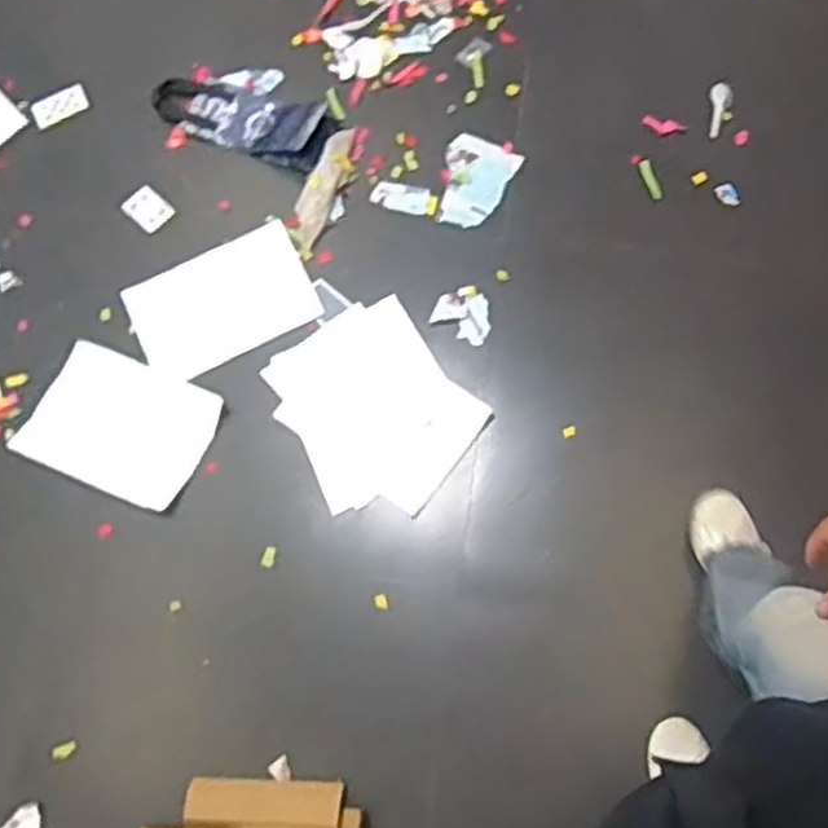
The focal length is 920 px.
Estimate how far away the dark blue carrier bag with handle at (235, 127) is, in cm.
161.0
